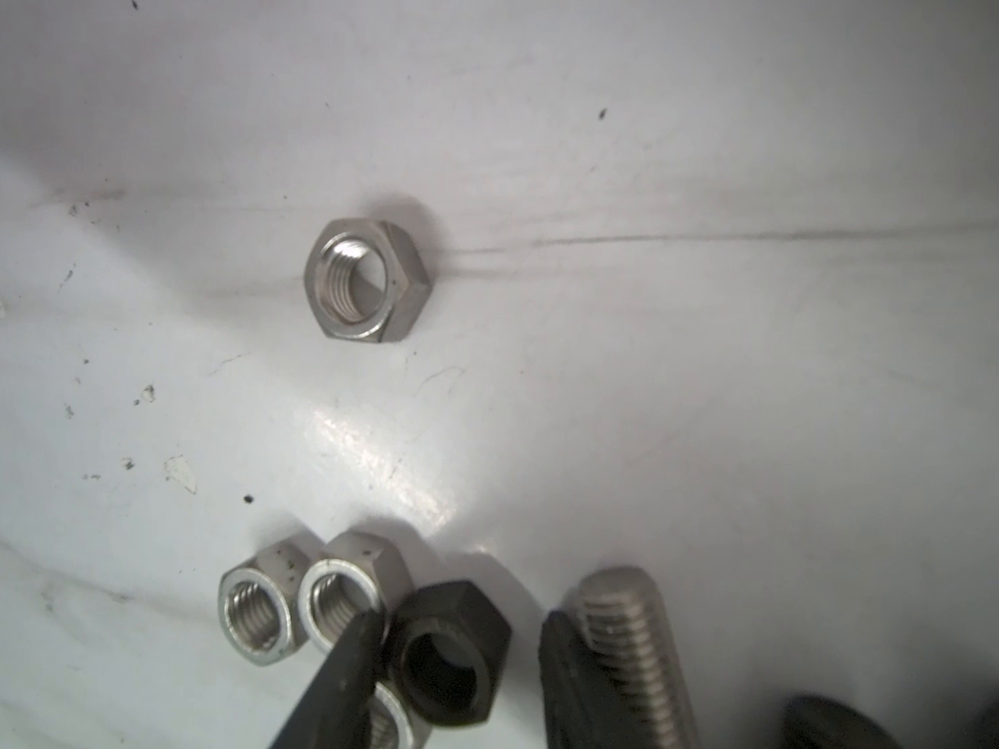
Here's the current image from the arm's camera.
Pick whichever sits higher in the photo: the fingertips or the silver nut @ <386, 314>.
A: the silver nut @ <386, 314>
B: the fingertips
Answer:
A
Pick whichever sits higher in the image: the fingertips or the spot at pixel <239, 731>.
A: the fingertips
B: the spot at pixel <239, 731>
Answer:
A
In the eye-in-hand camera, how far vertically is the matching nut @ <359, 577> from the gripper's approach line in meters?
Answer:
0.007 m up
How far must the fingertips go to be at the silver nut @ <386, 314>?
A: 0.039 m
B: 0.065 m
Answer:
B
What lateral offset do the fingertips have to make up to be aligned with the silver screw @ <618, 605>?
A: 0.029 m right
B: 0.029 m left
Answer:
A
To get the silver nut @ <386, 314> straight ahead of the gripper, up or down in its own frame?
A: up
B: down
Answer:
A
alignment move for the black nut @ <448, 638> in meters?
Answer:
0.001 m left and 0.005 m down
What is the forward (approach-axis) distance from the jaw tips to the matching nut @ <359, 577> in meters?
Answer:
0.009 m
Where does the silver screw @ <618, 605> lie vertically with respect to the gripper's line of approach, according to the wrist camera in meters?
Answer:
0.019 m up
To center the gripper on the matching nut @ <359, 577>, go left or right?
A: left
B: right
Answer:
A
